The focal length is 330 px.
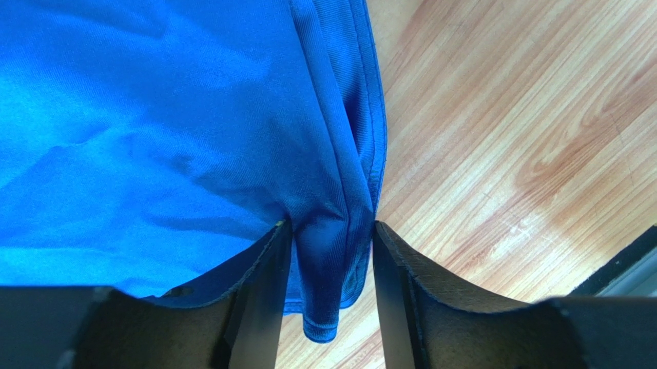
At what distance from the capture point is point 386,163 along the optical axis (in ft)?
0.49

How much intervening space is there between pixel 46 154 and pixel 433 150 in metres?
0.16

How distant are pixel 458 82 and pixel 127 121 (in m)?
0.14

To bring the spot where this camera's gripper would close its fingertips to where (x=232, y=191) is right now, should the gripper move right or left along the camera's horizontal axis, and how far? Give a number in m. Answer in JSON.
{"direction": "left", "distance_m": 0.042}

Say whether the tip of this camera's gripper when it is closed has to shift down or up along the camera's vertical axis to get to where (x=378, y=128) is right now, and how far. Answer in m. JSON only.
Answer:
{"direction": "up", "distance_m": 0.044}

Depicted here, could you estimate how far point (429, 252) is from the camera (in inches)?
6.56

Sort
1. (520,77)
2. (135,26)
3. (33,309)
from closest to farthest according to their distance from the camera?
(33,309), (135,26), (520,77)

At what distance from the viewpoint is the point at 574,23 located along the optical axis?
0.452 feet

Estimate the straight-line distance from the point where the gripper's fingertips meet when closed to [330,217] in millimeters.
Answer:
7

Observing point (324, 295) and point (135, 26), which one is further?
point (324, 295)

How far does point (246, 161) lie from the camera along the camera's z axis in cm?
13.8

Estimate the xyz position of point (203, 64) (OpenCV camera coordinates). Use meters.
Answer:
(-0.049, -0.047, 0.125)

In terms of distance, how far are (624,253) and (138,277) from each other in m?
0.25

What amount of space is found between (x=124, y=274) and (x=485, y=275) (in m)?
0.18

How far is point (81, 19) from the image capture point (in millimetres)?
117

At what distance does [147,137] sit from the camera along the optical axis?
131 mm

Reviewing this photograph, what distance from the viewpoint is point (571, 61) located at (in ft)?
0.47

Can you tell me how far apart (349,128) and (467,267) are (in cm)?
9.7

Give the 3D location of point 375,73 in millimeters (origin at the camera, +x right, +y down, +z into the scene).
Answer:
(17, -46, 133)

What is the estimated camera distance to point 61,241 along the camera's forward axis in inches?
5.61

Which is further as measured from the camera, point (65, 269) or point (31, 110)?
point (65, 269)

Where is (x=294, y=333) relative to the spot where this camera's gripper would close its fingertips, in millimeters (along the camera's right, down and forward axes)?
(-20, 58, 25)

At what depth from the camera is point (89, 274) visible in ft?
0.49

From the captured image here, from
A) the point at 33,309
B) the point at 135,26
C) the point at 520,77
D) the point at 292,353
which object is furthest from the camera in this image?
the point at 292,353

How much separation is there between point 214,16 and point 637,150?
0.653ft

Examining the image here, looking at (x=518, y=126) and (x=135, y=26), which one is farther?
(x=518, y=126)

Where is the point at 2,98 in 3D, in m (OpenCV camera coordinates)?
(-0.122, -0.033, 0.123)
